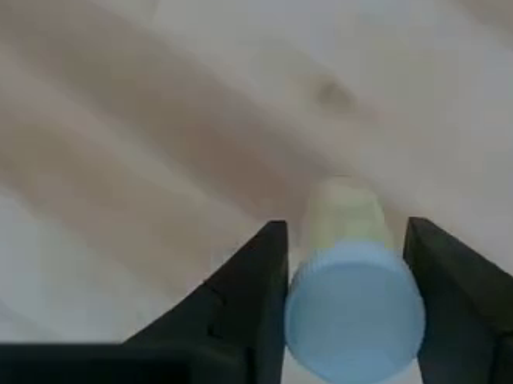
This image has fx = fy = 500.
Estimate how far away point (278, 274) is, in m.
0.087
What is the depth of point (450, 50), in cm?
18.2
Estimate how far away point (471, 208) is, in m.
0.194
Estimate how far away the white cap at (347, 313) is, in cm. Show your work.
True span ≈ 2.3 cm
Opposite edges: (285, 313), (423, 313)
Span in the image = 423 − 285 = 138 px
Depth = focal length × true span / span in the image = 500 × 2.3 / 138 = 8.3 cm
